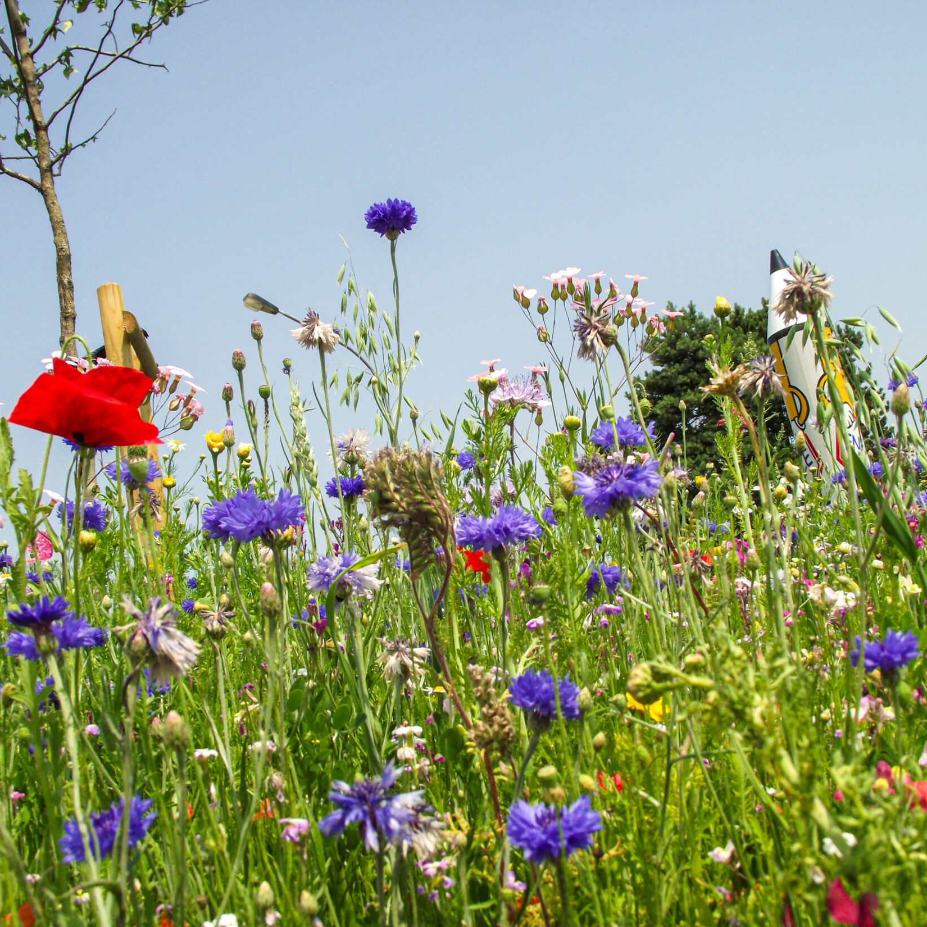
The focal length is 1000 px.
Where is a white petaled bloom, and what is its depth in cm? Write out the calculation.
Position in the image: (159, 640)
Endpoints: (127, 600), (183, 674)
Apparent size = √((183 − 127)² + (674 − 600)²) = 93 px
Actual size ≈ 3.9 cm
Depth = focal length × actual size / apparent size = 1000 × 3.9 / 93 = 41.9 cm
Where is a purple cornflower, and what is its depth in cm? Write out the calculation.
Position in the image: (371, 808)
Endpoints: (318, 822), (421, 802)
Apparent size = √((421 − 318)² + (822 − 802)²) = 105 px
Actual size ≈ 4.0 cm
Depth = focal length × actual size / apparent size = 1000 × 4.0 / 105 = 38.1 cm
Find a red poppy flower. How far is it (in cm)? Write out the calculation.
Position in the image: (87, 405)
Endpoints: (17, 400), (157, 427)
Apparent size = √((157 − 17)² + (427 − 400)²) = 143 px
Actual size ≈ 7.0 cm
Depth = focal length × actual size / apparent size = 1000 × 7.0 / 143 = 49.0 cm
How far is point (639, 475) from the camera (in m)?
0.519
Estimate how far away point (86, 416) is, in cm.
48.8
